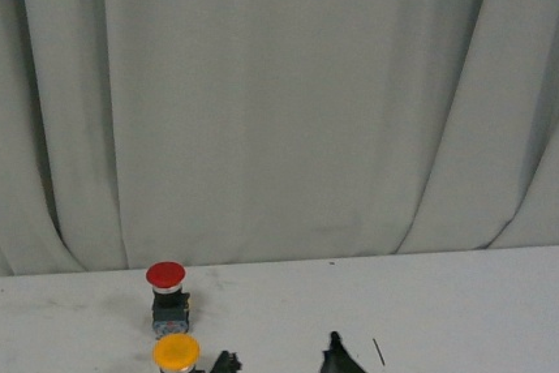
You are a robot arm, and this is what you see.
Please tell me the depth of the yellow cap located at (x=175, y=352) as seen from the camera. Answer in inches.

16.1 inches

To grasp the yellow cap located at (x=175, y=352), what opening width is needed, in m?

0.036 meters

